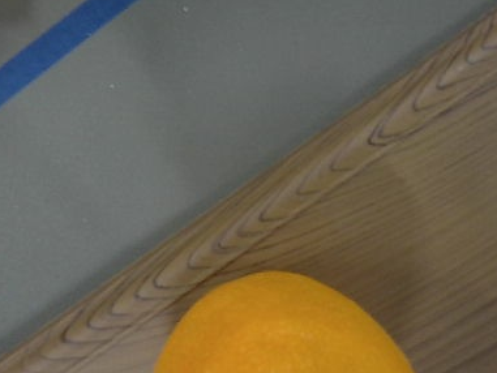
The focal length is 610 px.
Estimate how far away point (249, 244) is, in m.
0.19
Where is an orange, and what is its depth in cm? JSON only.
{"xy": [273, 344], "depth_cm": 14.5}
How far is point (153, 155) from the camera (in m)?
0.20
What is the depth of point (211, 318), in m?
0.16
